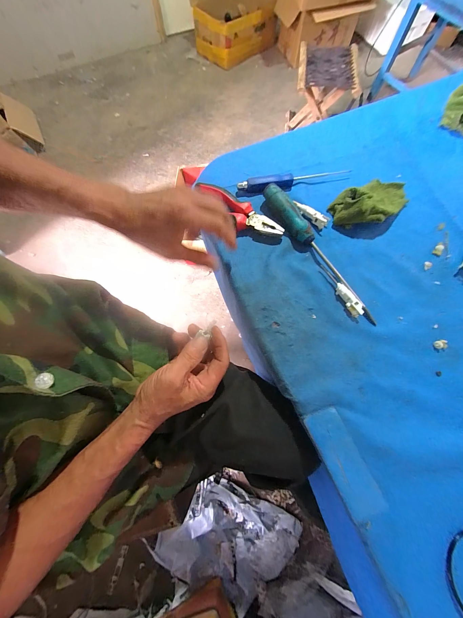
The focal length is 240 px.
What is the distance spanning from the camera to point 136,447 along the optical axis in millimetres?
273

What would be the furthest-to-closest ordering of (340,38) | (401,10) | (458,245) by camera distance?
(340,38) > (401,10) > (458,245)

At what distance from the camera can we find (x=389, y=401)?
29.3 centimetres

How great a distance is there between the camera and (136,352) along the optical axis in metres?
0.351

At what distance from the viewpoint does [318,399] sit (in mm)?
293

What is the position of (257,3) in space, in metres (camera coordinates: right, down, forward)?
(0.164, -1.907, 1.477)

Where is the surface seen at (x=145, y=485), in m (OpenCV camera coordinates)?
(-0.118, 0.241, 0.323)

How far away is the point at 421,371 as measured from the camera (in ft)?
0.992

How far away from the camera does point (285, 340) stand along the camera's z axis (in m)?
0.313

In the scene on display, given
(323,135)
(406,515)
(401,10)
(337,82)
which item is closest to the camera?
(406,515)

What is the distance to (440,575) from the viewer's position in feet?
0.786

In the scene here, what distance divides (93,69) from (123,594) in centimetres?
259.0

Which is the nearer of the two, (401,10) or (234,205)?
(234,205)

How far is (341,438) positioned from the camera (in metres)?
0.277

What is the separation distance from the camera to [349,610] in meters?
0.615

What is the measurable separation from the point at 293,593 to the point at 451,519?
2.287 feet

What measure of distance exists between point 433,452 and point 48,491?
16.74 inches

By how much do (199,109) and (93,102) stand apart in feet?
2.115

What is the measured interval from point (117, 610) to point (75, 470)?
84.3cm

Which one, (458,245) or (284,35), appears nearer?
(458,245)

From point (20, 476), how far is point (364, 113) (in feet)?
2.444

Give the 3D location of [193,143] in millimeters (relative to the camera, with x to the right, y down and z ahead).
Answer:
(-218, -936, 1340)
